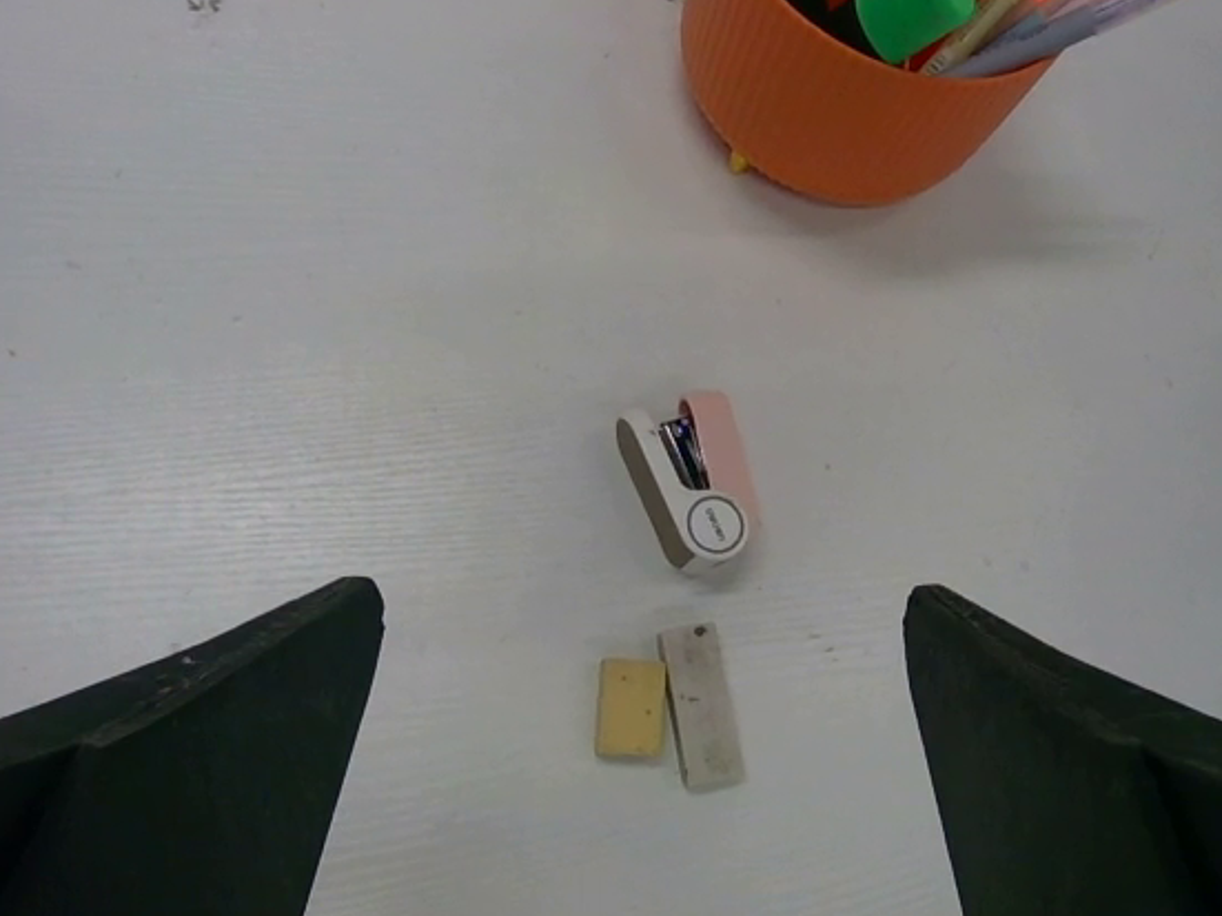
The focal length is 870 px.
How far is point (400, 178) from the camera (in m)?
0.344
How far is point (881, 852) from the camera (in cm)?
30.8
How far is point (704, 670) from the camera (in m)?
0.302
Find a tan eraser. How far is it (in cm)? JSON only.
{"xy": [630, 708], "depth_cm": 29.3}
